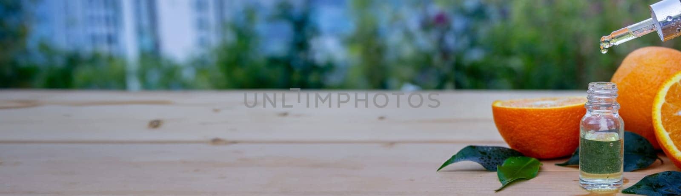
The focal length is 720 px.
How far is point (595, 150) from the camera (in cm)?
45.8
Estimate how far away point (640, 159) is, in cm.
50.2
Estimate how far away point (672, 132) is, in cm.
47.5
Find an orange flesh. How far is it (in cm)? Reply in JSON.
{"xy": [543, 102], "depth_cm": 54.8}
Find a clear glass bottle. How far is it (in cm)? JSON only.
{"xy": [601, 139], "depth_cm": 45.8}
